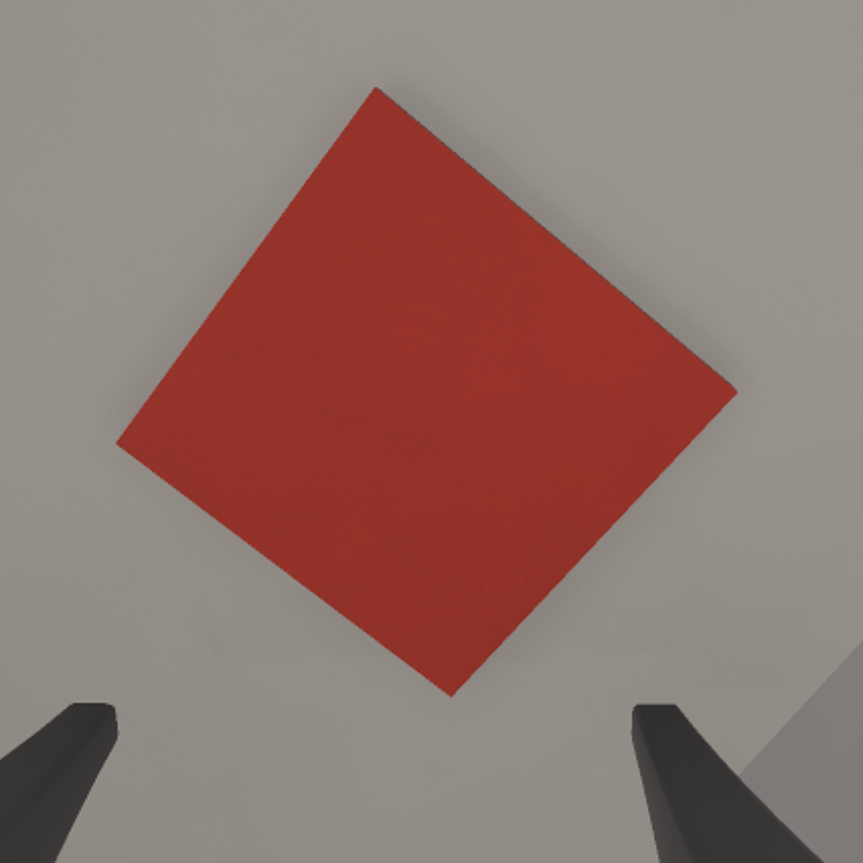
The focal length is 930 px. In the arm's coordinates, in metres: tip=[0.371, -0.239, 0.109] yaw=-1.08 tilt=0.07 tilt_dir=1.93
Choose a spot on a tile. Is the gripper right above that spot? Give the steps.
Tile: at (422, 400)
Where the gripper would land: (389, 672)
Offset right in the image ~ 0.006 m
Offset up in the image ~ 0.040 m
Image right, in the arm's axes = (cos(yaw), sin(yaw)) = (cos(-1.08), sin(-1.08)) = (0.471, -0.882)
Image up, in the arm's axes = (-sin(yaw), cos(yaw)) = (0.882, 0.471)
Move = offset right * image right + offset up * image up = 0.006 * (0.471, -0.882) + 0.040 * (0.882, 0.471) = (0.038, 0.014) m
Target = tip + move = (0.371, -0.239) + (0.038, 0.014) = (0.409, -0.225) m
Distance to move = sqrt(0.038**2 + 0.014**2) = 0.040 m
Lined up (within 0.02 m)? 0.040 >= 0.02, so no
